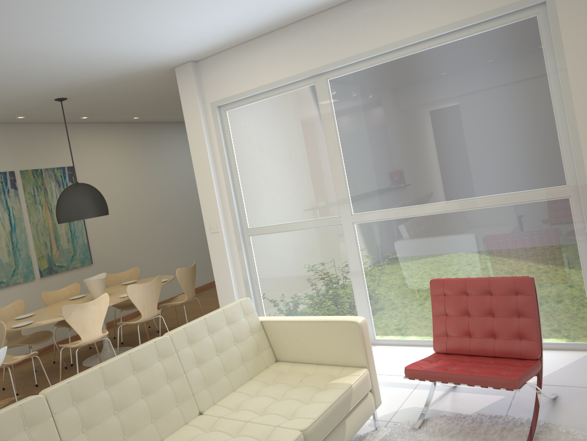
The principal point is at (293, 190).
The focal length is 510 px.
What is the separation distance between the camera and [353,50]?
4595mm

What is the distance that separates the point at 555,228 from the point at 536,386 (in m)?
1.40

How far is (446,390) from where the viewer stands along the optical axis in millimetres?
3660

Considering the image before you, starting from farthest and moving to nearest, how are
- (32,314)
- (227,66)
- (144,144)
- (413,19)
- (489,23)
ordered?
1. (144,144)
2. (32,314)
3. (227,66)
4. (413,19)
5. (489,23)

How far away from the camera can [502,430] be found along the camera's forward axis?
9.87 feet

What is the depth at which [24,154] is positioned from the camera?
708cm

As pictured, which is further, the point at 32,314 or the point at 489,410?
the point at 32,314

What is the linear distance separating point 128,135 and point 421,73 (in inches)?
227

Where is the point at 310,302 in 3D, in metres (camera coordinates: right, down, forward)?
(0.17, 1.16, 5.25)

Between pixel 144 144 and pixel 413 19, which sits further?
pixel 144 144

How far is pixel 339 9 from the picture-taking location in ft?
15.2

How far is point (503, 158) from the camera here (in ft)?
13.4

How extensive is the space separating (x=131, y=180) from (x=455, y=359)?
655cm

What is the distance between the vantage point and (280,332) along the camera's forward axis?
357 centimetres

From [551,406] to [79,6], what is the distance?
13.6 feet

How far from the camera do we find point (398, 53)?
14.5ft

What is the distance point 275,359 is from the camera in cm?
361

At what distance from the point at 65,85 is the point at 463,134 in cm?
425

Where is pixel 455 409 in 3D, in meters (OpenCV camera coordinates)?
(1.07, 1.45, 3.37)

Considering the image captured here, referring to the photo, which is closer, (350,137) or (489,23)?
(489,23)

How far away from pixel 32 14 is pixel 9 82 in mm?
1834

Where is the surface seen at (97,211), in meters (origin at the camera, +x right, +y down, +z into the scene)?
(-2.34, 0.24, 6.04)

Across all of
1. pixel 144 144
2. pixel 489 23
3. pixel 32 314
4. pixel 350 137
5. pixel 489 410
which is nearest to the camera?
pixel 489 410
